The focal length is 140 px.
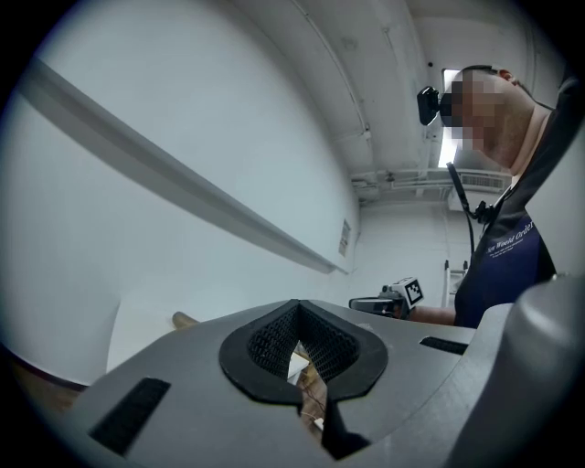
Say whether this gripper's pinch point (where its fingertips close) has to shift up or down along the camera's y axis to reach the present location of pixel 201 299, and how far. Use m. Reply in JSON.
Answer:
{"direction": "down", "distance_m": 0.379}

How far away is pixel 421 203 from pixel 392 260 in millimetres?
1416

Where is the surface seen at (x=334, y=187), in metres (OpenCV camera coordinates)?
(0.535, -0.633, 1.822)

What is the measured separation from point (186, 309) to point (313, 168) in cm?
162.3

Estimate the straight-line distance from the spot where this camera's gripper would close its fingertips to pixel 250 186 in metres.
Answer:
0.844

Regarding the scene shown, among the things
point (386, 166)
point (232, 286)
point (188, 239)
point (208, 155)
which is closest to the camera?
point (208, 155)

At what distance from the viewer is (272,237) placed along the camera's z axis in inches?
48.59

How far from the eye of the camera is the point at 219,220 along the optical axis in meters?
0.852

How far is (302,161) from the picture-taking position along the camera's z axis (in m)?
1.235

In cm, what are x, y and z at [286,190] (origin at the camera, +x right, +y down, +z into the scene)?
(-7.1, -34.8, 108.6)

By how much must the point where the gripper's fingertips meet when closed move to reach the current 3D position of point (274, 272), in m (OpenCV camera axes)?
(-0.202, 0.317, 1.150)

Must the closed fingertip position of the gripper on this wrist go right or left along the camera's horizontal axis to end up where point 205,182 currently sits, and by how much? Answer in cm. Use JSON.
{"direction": "left", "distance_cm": 49.2}

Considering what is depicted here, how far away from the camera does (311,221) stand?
1.399 metres

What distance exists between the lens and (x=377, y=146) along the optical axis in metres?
1.857

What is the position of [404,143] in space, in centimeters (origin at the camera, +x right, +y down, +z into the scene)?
(170.9, -142.2, 159.7)

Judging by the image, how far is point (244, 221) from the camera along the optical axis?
3.287 feet

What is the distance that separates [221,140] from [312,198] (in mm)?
976

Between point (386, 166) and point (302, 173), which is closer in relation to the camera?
point (302, 173)

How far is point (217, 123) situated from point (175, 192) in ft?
1.482

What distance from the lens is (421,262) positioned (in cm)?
197.1

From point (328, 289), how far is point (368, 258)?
1.114 metres

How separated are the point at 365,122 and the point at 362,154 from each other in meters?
0.613

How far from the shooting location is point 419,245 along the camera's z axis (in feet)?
6.902

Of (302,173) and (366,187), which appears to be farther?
(366,187)

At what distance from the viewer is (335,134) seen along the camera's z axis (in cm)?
173.9

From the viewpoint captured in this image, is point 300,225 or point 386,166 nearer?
point 300,225

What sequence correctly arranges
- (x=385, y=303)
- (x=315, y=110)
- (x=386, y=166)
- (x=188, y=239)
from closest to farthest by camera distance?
(x=385, y=303)
(x=188, y=239)
(x=315, y=110)
(x=386, y=166)
